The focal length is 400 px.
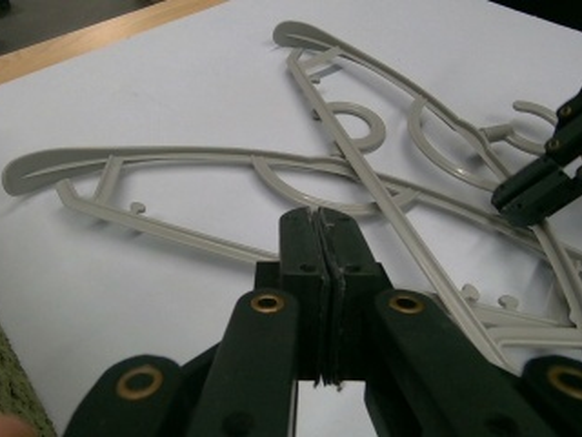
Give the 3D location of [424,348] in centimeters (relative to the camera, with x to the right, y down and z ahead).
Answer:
(2.0, 2.0, 6.2)

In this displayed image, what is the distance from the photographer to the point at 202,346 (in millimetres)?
209

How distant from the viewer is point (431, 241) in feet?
0.861

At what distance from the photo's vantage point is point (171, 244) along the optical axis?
0.249 meters

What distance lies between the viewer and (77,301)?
221 millimetres

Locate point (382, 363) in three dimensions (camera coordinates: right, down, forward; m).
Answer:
(0.016, 0.025, 0.069)

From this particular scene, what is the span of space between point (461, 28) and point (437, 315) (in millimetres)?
481

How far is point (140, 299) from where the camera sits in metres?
0.224

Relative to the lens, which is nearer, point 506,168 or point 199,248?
point 199,248

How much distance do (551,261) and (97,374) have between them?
0.862 feet

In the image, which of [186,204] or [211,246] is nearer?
[211,246]

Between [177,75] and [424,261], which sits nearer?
[424,261]

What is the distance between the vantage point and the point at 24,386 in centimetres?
17.9

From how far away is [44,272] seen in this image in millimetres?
231

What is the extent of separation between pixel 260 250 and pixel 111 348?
9.7 centimetres

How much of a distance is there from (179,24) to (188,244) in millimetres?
312

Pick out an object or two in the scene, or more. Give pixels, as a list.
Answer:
- hangers (160, 155)

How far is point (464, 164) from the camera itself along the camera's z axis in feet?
1.022
